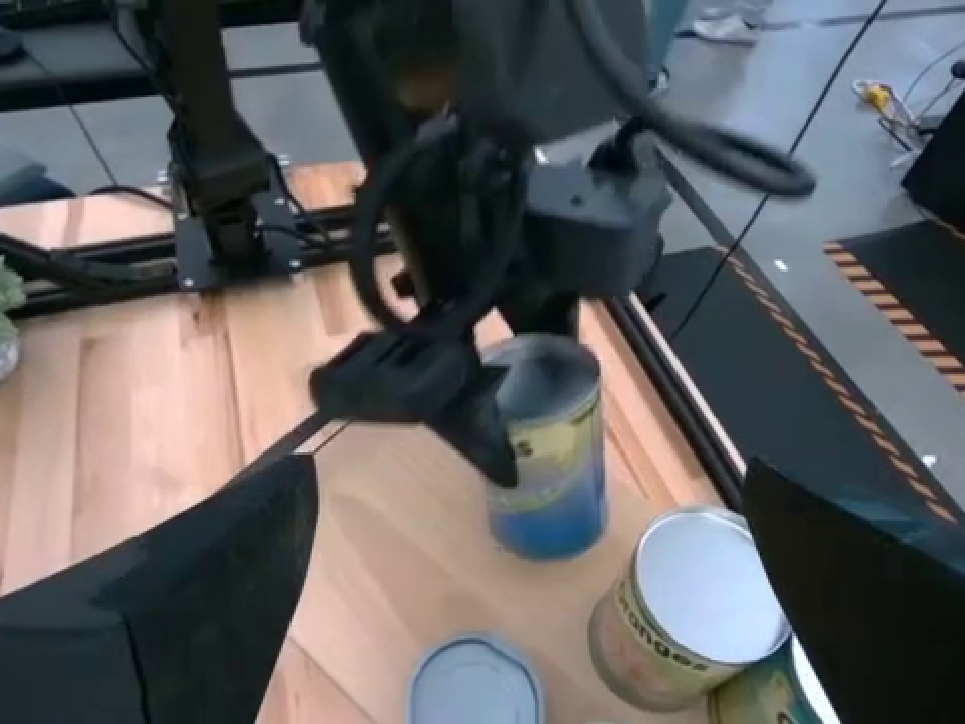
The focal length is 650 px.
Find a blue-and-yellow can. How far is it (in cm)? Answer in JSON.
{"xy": [549, 473], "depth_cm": 30.9}
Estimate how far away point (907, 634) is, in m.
0.073
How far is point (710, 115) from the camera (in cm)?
261.8
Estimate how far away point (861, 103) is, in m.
2.732
